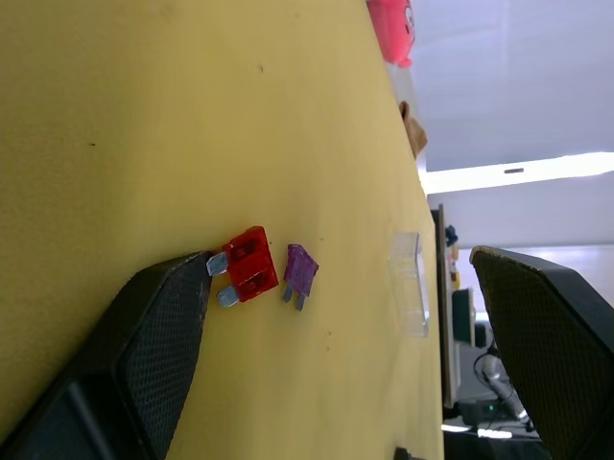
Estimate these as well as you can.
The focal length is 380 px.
**Question:** What's the z-distance of the point at (49, 324) from the camera?
**Answer:** About 0.066 meters

**Question:** Could you estimate how much farther the purple fuse at (299, 271) is from the camera than the red fuse at (247, 265)?
**Answer:** About 0.042 meters

**Question:** distance from the red fuse at (247, 265) to the point at (326, 405)?
**Answer:** About 0.098 meters

